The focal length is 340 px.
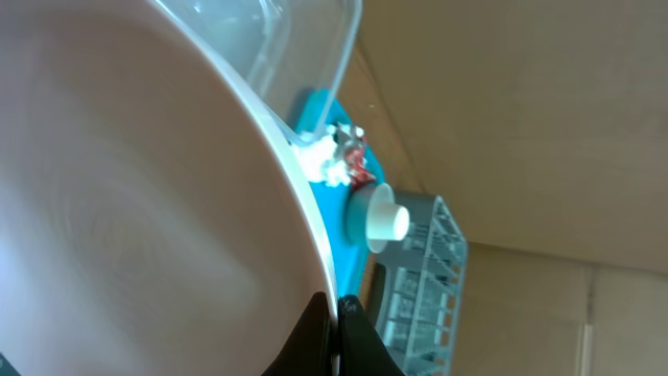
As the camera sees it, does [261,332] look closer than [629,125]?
Yes

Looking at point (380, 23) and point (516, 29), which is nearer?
point (516, 29)

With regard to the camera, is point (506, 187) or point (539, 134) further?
point (506, 187)

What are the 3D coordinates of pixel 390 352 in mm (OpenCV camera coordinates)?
(105, 307, 636)

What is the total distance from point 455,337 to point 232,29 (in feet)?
3.89

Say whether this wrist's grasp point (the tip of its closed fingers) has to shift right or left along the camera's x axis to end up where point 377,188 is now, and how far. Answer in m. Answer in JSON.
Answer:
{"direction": "right", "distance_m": 0.071}

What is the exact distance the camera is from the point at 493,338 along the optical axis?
1114 millimetres

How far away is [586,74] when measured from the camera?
1.523ft

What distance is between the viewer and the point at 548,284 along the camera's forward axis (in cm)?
110.2

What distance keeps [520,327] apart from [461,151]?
2.346 feet

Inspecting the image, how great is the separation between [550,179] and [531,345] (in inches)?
24.90

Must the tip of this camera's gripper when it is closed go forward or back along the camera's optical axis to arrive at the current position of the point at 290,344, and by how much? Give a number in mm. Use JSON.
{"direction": "back", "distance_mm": 31}

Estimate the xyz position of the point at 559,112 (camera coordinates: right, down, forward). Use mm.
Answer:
(363, -125, 543)

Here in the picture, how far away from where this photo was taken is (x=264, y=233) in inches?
3.97

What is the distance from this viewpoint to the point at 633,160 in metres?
0.59

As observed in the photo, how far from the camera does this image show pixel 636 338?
957 millimetres

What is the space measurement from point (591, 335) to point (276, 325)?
4.114ft

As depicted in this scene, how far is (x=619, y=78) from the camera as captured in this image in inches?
17.86

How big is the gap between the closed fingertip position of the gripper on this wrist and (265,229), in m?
0.03

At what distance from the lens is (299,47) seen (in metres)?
0.42

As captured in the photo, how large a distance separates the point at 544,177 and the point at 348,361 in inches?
31.63

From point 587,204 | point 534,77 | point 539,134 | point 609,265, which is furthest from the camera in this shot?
point 609,265

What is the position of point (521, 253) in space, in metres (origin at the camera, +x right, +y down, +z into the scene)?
(0.646, 0.221, 1.170)

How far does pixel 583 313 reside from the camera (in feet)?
3.39

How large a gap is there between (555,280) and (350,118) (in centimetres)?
97.4

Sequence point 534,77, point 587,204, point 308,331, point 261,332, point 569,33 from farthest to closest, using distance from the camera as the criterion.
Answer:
point 587,204, point 534,77, point 569,33, point 261,332, point 308,331

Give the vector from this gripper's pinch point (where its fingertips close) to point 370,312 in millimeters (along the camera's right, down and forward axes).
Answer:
(70, 210, 574)
